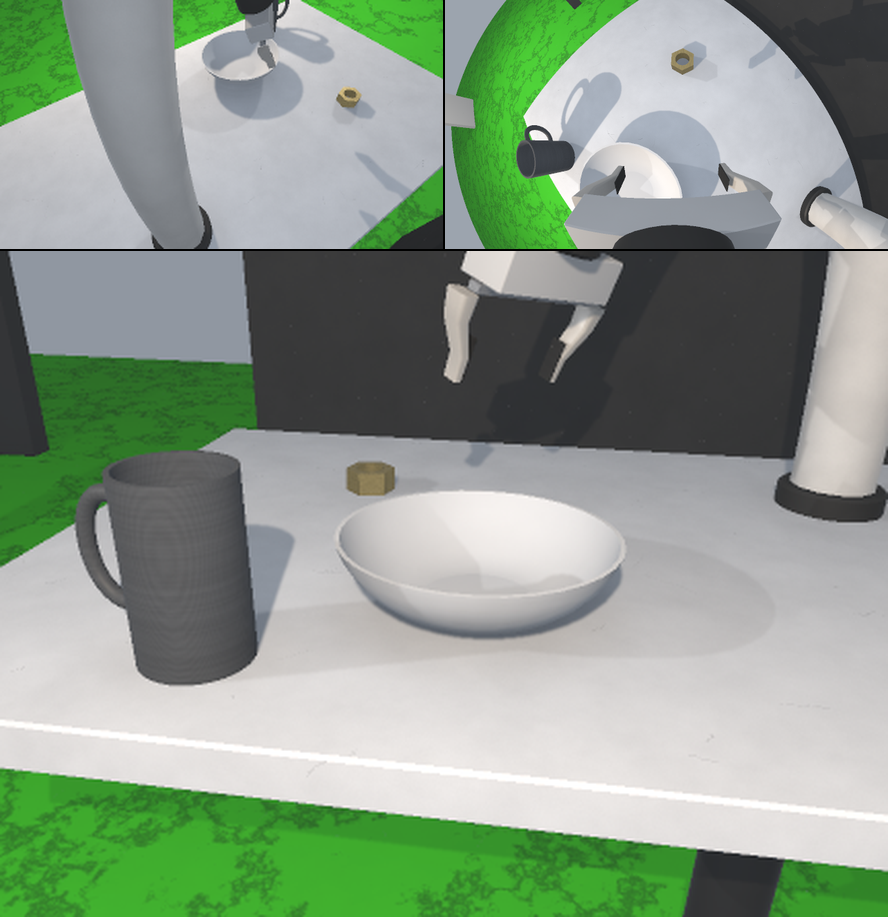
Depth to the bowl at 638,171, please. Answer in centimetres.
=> approximately 27.9 cm
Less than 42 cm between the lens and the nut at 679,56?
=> yes
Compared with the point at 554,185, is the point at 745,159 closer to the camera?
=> yes
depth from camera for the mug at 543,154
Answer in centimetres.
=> approximately 21.8 cm
